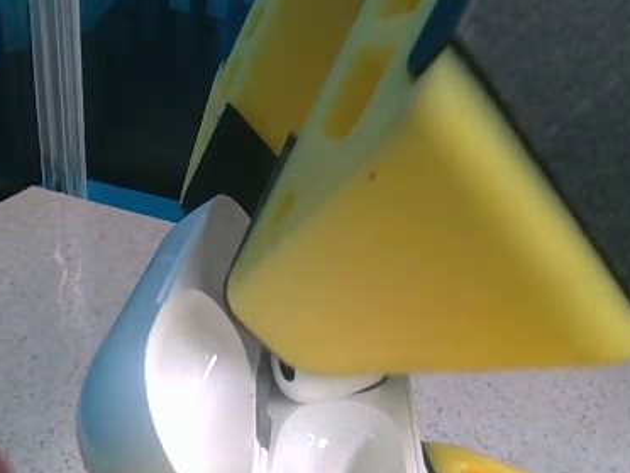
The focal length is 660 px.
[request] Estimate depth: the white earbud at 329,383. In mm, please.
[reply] roughly 82 mm
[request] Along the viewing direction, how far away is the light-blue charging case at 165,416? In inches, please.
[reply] roughly 2.6 in
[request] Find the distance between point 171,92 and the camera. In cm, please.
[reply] roughly 75.0 cm
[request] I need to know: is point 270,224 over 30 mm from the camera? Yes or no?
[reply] yes
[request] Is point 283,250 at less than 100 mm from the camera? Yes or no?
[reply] yes
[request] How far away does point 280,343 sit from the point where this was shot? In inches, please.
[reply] roughly 2.9 in
